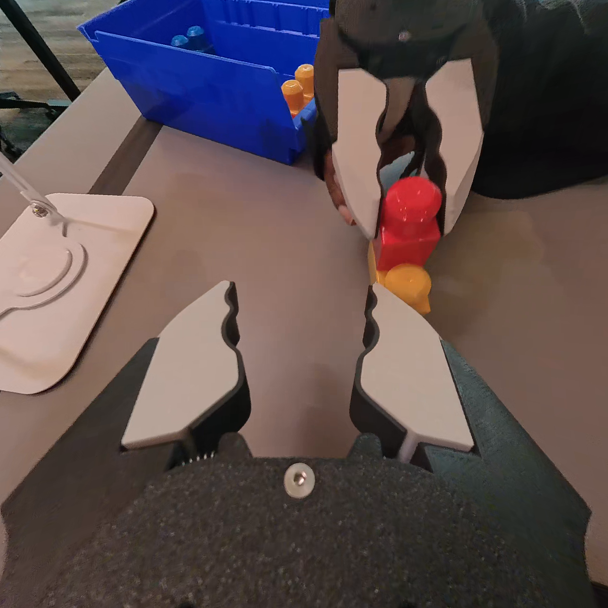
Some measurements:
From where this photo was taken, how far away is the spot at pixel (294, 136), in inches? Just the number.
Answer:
10.9
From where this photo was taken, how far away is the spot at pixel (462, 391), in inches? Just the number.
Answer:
2.8
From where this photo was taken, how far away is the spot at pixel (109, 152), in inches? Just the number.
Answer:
14.2
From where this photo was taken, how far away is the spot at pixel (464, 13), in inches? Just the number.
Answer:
5.4
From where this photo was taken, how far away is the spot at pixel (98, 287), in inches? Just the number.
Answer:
10.0
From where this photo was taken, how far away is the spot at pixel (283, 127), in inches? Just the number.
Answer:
10.7
